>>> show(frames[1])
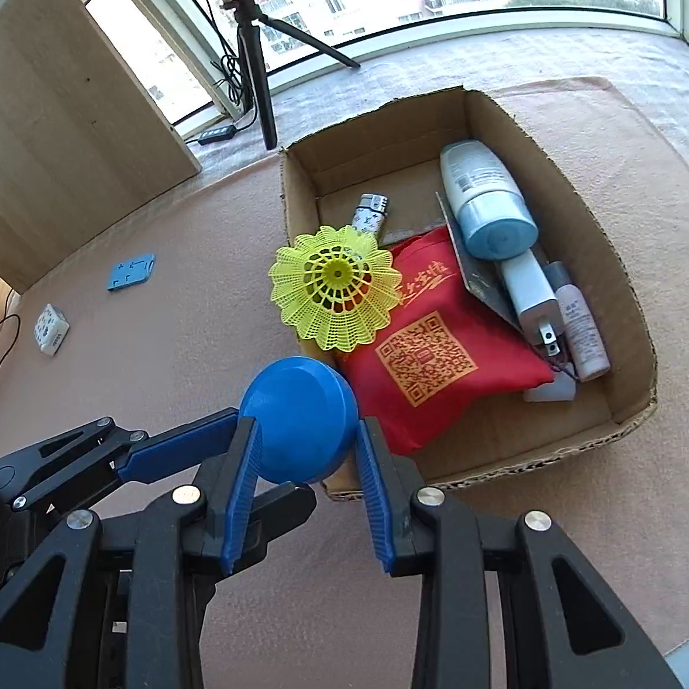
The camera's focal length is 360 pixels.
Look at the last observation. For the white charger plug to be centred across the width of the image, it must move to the left.
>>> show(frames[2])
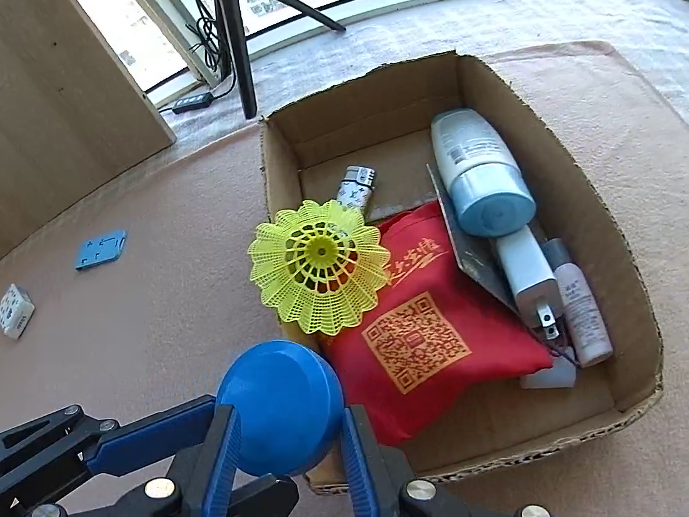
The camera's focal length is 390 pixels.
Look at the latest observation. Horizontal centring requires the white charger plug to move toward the left.
